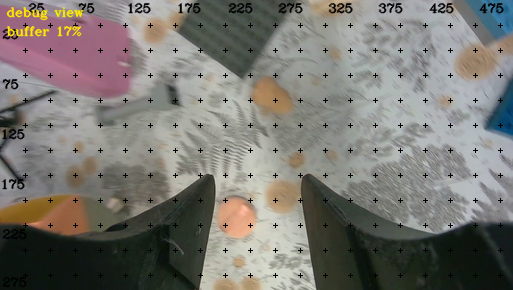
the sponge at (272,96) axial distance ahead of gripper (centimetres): 18
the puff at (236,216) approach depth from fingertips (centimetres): 8
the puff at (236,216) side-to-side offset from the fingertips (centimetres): left 3
